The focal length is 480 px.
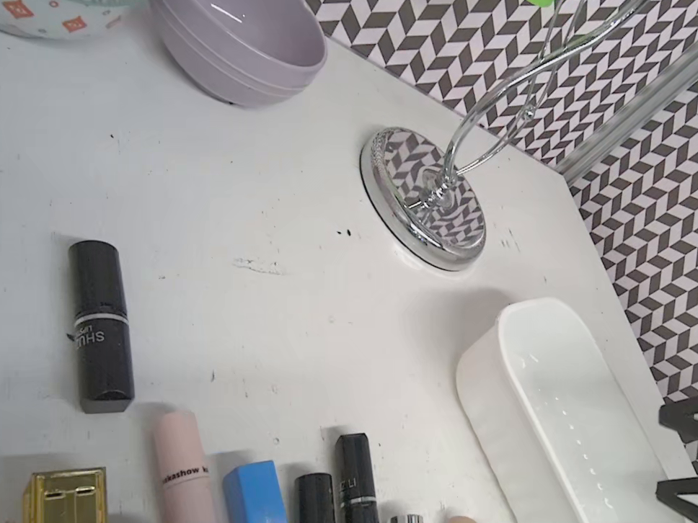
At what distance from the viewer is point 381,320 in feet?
1.257

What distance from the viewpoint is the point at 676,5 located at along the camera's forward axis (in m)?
0.666

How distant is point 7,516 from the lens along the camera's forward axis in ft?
0.668

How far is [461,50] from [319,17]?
186mm

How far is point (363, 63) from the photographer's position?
603 millimetres

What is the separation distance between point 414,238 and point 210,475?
266 millimetres

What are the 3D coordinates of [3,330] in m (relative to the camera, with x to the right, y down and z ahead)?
(-0.148, 0.032, 0.243)

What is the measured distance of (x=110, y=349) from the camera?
24.3cm

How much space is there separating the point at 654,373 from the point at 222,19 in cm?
73.7

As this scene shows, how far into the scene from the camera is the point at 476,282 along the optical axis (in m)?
0.499

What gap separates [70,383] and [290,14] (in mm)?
312

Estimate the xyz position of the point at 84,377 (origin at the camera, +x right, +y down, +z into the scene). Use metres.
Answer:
(-0.115, 0.051, 0.236)

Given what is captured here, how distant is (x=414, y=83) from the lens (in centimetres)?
67.0

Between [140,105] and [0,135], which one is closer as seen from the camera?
[0,135]

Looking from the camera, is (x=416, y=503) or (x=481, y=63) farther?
(x=481, y=63)

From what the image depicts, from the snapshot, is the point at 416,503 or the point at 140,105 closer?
the point at 416,503

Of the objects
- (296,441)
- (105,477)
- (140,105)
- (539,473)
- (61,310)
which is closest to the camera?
(105,477)

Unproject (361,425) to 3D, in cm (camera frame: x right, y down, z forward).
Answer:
(1.0, 10.5, 31.7)

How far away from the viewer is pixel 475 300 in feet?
1.565

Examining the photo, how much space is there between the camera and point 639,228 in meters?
0.768

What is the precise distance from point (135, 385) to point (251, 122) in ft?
0.757

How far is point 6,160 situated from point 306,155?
0.208 meters

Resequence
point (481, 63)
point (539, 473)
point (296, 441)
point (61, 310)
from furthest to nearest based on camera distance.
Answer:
point (481, 63)
point (539, 473)
point (296, 441)
point (61, 310)
